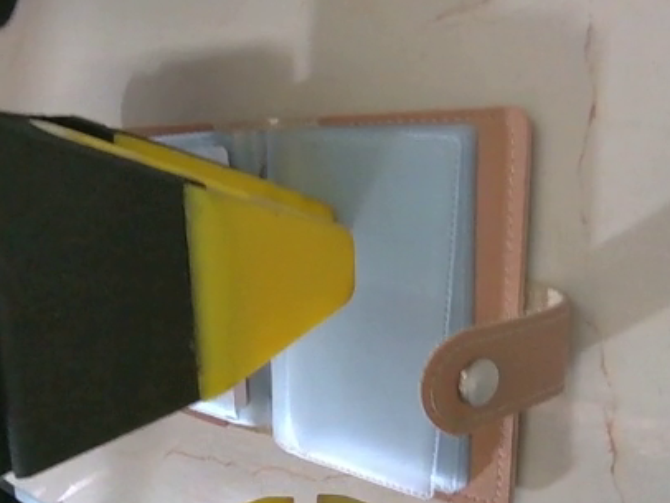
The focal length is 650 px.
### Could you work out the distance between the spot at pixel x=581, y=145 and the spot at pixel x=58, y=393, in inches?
4.6 inches

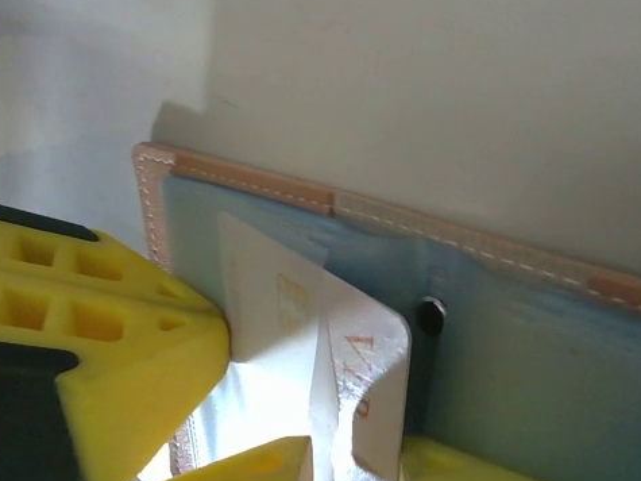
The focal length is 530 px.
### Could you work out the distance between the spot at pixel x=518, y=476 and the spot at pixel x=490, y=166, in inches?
1.7 inches

